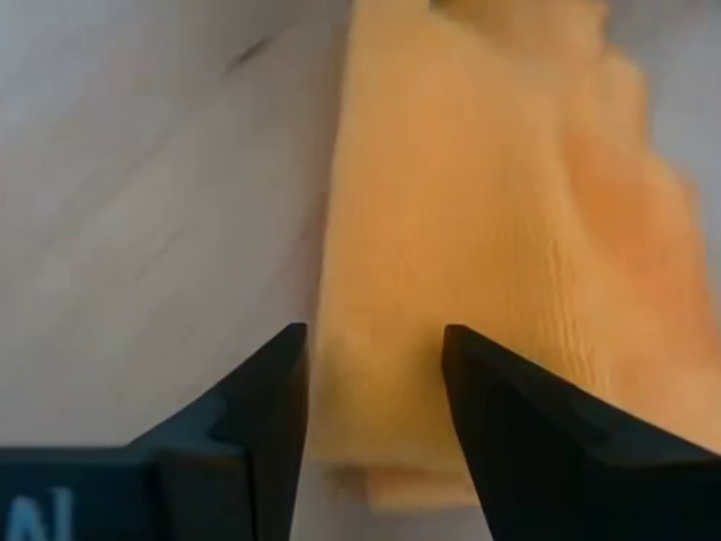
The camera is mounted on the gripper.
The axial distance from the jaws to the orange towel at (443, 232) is 3 cm.
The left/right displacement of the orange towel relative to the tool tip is 2 cm right.
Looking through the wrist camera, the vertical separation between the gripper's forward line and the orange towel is 2 cm up.
